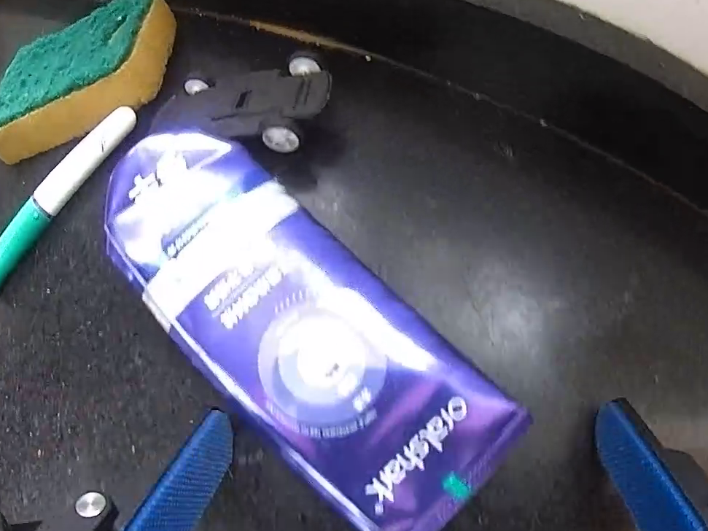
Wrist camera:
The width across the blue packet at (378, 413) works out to 4.5 cm.
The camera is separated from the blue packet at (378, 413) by 9.7 cm.
